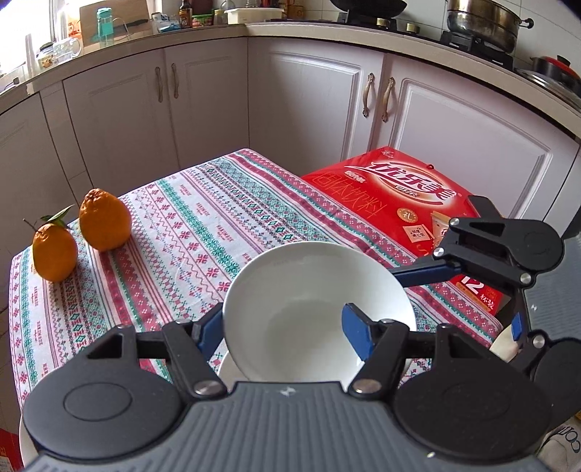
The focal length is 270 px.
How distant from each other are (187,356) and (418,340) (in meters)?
0.09

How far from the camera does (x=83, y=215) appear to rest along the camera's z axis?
283 millimetres

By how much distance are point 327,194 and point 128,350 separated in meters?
0.44

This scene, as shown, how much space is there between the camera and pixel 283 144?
3.627ft

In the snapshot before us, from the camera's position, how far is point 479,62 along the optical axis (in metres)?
0.39

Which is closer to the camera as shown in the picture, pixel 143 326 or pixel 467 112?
pixel 143 326

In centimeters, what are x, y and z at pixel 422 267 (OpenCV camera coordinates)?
(8.6, 1.5, 15.7)

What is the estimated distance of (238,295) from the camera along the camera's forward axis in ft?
0.49

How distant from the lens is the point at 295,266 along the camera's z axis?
180 millimetres

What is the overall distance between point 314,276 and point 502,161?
66.4cm

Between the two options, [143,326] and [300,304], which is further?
[143,326]

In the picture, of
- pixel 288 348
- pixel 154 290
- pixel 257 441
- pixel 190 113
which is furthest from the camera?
pixel 190 113

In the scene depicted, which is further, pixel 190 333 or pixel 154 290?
pixel 154 290

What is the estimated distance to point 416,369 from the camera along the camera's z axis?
24.4cm

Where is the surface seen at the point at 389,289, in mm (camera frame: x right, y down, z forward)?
(65, 29, 164)

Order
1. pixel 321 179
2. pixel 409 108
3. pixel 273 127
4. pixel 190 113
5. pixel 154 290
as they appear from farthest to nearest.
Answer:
pixel 273 127, pixel 190 113, pixel 409 108, pixel 321 179, pixel 154 290

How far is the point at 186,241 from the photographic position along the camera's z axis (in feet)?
1.19

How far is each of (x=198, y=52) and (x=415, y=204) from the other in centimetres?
93.1

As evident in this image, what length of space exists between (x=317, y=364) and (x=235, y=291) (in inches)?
2.71

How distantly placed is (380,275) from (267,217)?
264mm

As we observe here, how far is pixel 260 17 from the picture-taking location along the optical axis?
85.1 cm

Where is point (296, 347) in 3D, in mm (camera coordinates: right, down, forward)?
(6, 66, 165)

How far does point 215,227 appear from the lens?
15.19 inches
